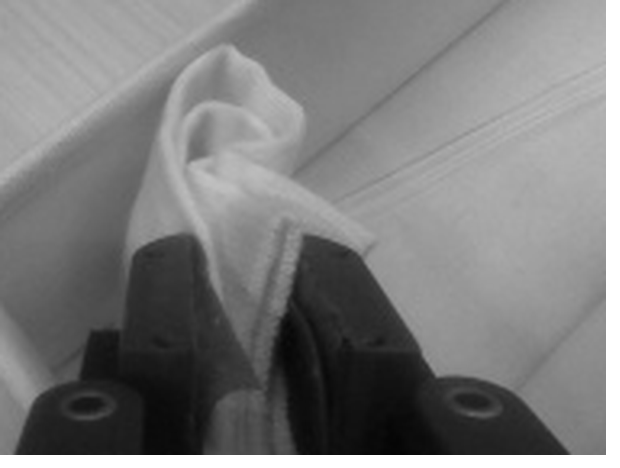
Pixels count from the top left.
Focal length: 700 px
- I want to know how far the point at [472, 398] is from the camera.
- 7.5 cm.
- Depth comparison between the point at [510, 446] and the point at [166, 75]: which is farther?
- The point at [166, 75].
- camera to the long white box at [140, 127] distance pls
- 11.6 cm.
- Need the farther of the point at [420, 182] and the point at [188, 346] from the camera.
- The point at [420, 182].
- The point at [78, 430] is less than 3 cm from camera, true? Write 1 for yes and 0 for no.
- 0
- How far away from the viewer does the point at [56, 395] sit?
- 6.7 cm.
